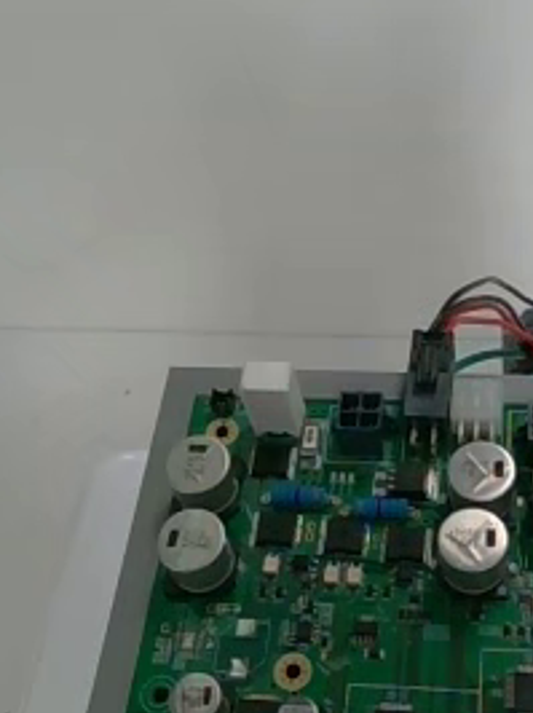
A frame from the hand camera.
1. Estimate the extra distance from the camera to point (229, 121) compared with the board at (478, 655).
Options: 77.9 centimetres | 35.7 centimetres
35.7 centimetres
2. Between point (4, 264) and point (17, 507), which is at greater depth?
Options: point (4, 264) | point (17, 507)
point (4, 264)
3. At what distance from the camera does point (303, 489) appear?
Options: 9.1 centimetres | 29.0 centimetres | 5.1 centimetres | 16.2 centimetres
29.0 centimetres
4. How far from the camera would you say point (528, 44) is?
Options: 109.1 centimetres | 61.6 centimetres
61.6 centimetres
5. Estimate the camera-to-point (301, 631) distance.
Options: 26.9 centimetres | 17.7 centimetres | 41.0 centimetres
26.9 centimetres
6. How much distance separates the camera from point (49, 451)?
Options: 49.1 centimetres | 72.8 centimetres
49.1 centimetres
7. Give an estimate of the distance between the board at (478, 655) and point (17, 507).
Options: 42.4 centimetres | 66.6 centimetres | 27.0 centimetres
27.0 centimetres
